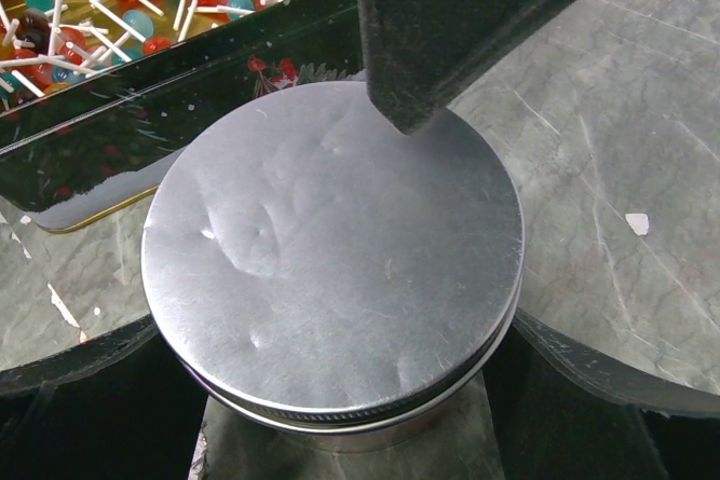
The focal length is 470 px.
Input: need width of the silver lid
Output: Approx. 7.9cm.
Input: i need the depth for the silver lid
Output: Approx. 9.8cm.
